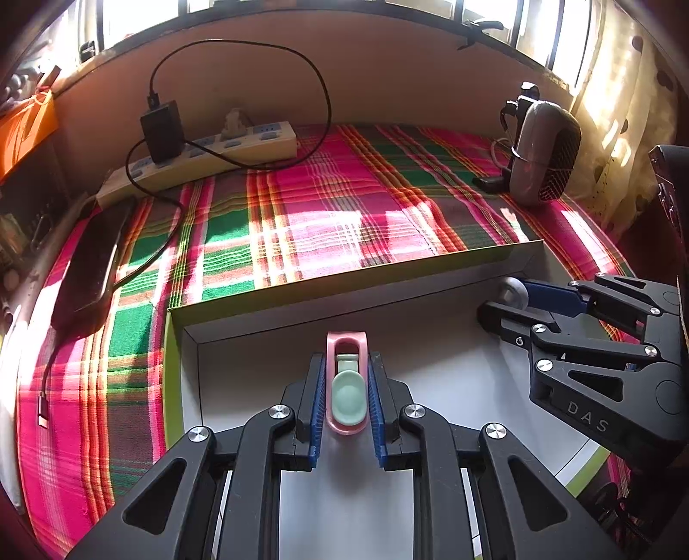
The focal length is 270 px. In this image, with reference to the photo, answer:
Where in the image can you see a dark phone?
(93,267)

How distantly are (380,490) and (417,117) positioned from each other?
49.0 cm

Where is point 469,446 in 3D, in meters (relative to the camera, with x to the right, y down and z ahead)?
(0.037, 0.046, 0.063)

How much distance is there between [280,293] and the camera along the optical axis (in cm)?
12.0

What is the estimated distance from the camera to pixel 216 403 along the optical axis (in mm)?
112

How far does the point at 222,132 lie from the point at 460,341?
0.323 metres

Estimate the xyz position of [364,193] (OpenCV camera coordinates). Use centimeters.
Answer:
(1.8, -8.9, 22.6)

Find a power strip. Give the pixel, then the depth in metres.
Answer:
[207, 160], 0.228 metres

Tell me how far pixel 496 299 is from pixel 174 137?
0.347m

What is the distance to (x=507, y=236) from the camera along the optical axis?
20.9cm

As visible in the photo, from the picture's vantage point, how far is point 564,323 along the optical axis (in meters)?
0.098

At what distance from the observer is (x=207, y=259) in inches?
6.63

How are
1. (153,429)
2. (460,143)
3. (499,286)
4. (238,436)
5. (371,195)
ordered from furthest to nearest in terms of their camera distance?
(460,143), (371,195), (499,286), (153,429), (238,436)

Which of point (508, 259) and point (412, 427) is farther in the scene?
point (508, 259)

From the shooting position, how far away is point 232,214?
199mm

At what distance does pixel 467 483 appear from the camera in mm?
96

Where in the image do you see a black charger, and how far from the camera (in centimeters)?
(162,129), 19.7 centimeters

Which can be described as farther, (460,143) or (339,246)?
(460,143)

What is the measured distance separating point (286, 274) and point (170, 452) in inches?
4.93

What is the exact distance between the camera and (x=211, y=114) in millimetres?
282
